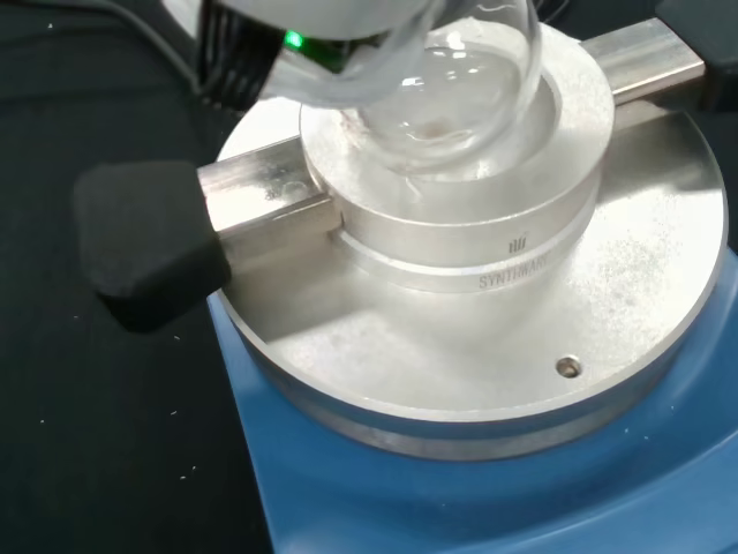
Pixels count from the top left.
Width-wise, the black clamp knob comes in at 0.030 m.
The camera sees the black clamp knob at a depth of 0.163 m.
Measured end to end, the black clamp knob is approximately 0.042 m.
